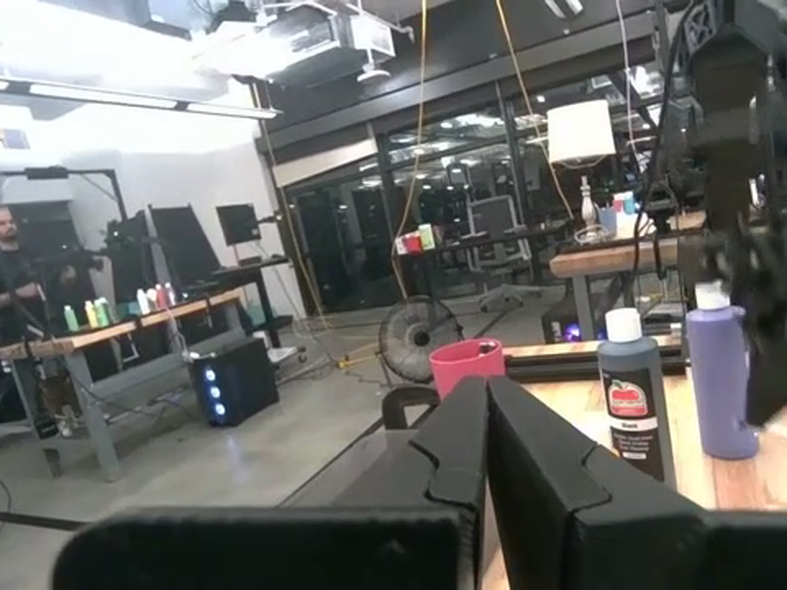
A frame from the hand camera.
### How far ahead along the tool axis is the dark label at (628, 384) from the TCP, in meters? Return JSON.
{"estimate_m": 0.286}

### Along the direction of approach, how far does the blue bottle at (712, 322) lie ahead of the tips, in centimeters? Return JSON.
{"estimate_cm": 33.0}

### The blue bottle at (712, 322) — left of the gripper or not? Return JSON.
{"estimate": false}

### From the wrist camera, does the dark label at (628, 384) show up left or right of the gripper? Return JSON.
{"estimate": "right"}

